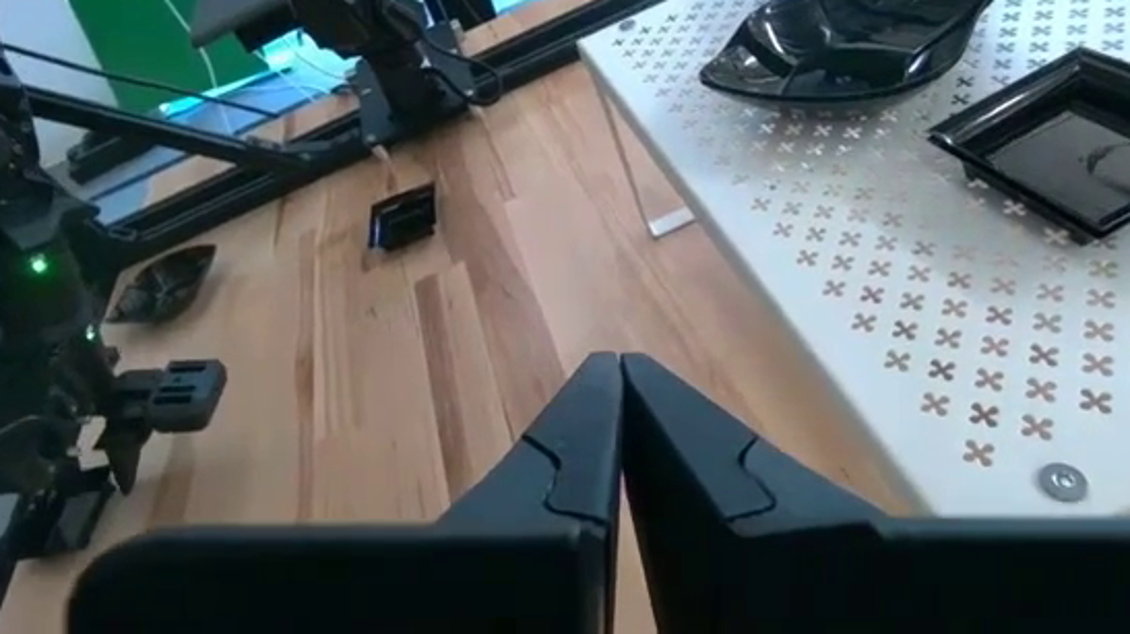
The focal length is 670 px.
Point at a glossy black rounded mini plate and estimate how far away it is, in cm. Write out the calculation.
Position in the image: (845, 42)
Opposite edges: (725, 46), (966, 39)
Apparent span = sqrt((966 - 725)^2 + (46 - 39)^2) = 241 px
True span ≈ 8.9 cm
Distance = focal length * true span / apparent span = 670 * 8.9 / 241 = 24.7 cm
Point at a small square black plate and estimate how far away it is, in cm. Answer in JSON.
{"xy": [1083, 139], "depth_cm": 21.3}
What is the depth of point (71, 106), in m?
0.589
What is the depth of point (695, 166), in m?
0.277
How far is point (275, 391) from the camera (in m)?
0.493
